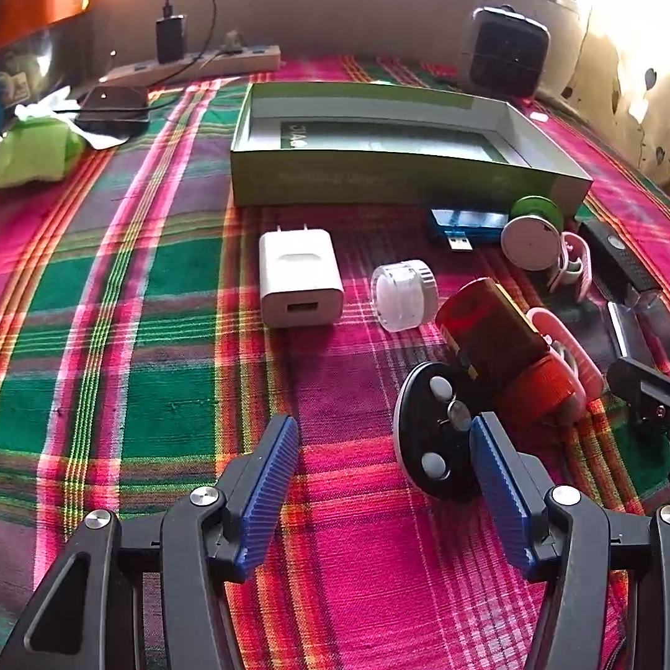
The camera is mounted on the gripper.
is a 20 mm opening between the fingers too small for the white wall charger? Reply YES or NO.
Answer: YES
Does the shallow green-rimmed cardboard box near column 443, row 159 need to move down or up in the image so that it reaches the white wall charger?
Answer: down
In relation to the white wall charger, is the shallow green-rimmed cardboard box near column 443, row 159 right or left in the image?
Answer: right
